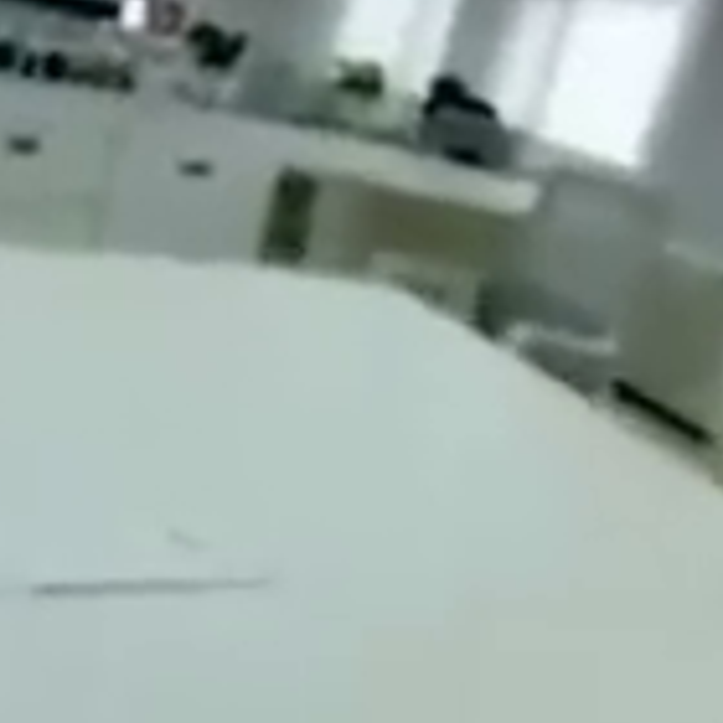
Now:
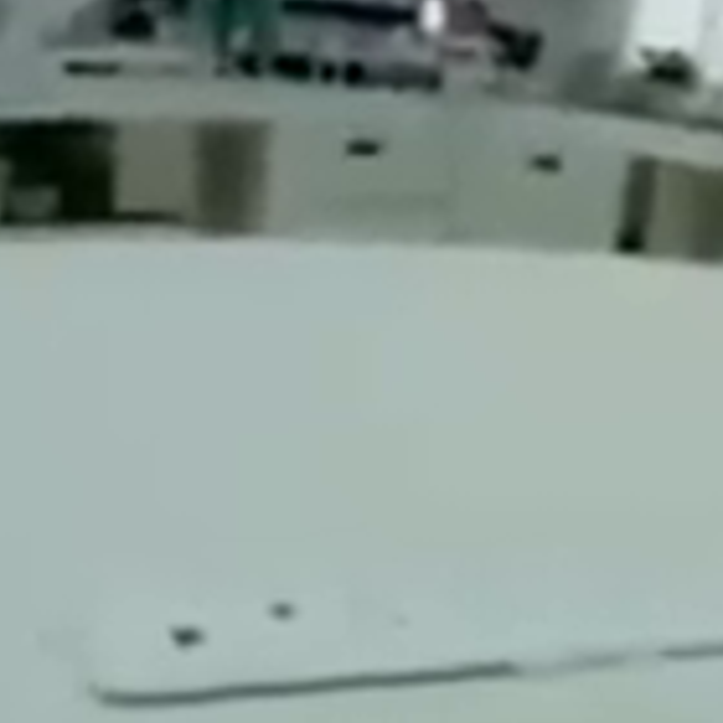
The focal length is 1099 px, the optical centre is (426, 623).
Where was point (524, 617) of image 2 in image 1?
out of view
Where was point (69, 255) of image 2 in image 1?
out of view
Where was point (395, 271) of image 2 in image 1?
out of view
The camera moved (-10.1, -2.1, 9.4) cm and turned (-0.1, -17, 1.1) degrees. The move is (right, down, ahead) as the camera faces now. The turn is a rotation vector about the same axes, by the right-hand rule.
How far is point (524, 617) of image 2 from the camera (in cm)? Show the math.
In image 1: out of view, so can't triangulate
Depth ≈ 35.7 cm
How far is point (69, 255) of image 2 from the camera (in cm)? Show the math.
In image 1: out of view, so can't triangulate
Depth ≈ 73.9 cm
